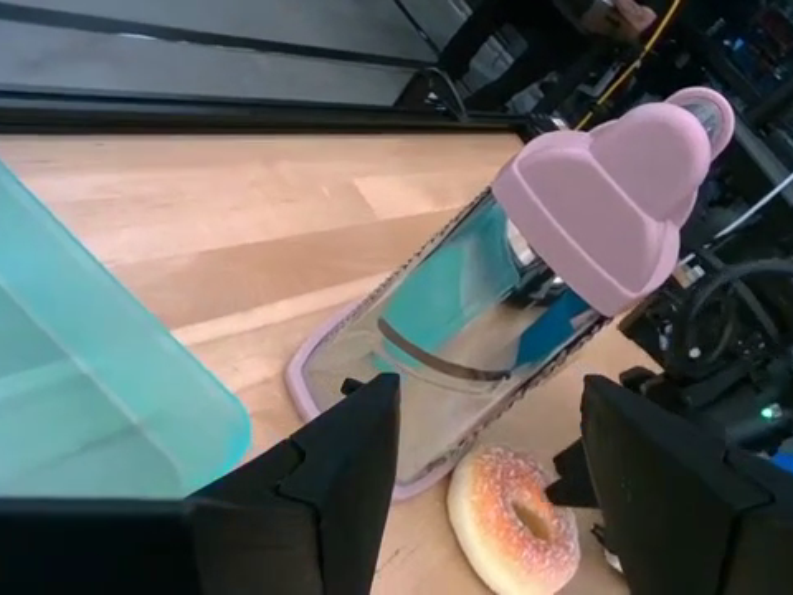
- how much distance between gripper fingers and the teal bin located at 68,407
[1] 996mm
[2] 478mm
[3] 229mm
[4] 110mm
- [3]
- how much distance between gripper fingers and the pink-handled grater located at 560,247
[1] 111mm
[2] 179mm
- [1]
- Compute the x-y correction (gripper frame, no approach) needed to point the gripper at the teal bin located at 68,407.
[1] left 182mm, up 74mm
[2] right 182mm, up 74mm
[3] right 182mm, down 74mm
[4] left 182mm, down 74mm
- [4]
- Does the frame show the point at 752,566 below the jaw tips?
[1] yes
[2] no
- [1]
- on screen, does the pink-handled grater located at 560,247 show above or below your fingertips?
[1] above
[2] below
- [1]
